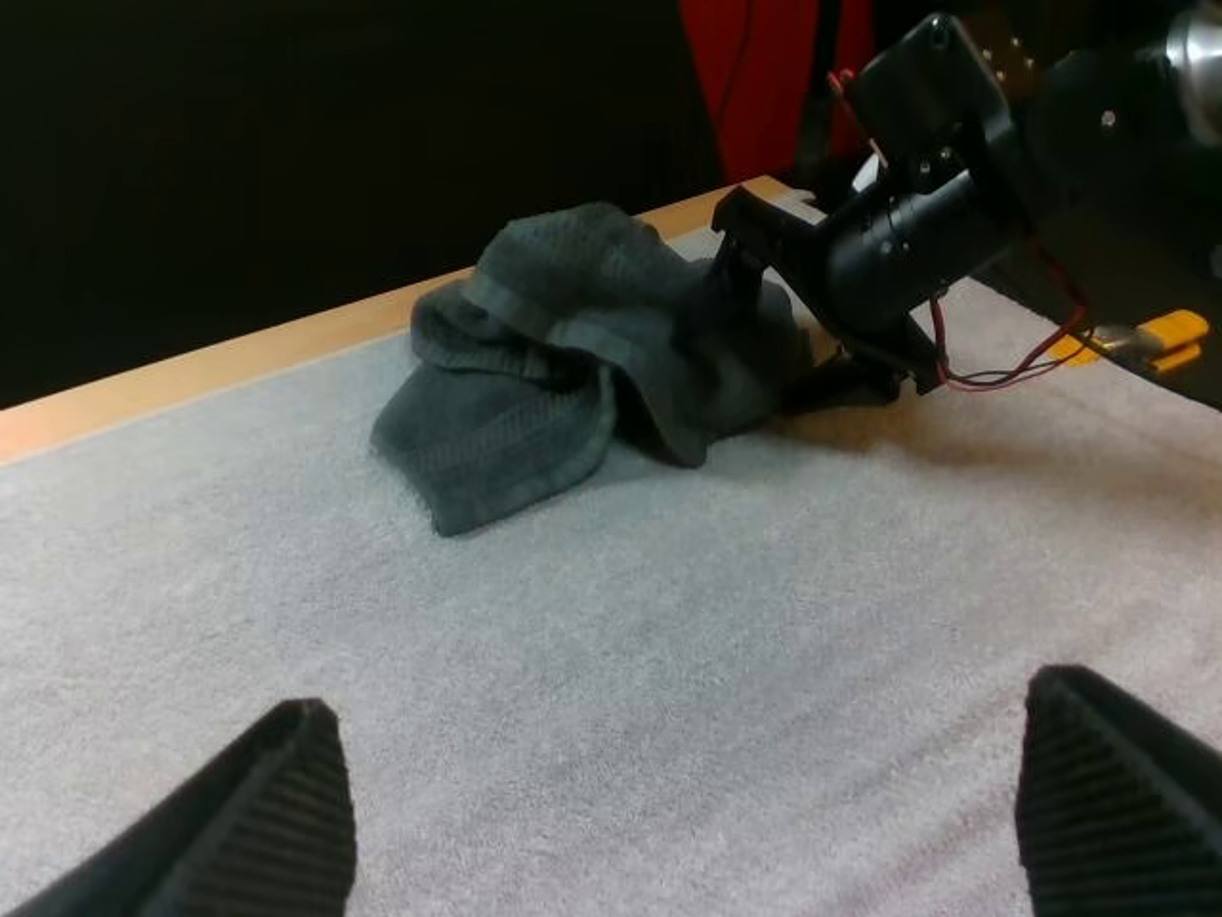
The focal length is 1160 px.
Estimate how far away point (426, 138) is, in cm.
110.0
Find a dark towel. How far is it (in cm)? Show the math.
Pixel: (579, 297)
Endpoints: (541, 216), (607, 447)
Apparent size = √((607 − 541)² + (447 − 216)²) = 240 px
True size ≈ 13.8 cm
Distance from the camera = focal length × true size ÷ apparent size = 1160 × 13.8 ÷ 240 = 66.7 cm
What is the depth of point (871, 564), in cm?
62.4
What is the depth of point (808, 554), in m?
0.629
